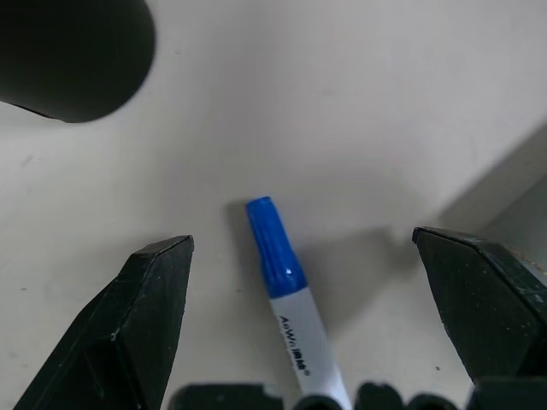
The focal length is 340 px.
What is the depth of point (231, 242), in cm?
13.3
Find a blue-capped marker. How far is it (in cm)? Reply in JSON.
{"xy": [291, 299], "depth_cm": 11.4}
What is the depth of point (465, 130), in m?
0.126
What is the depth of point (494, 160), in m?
0.124
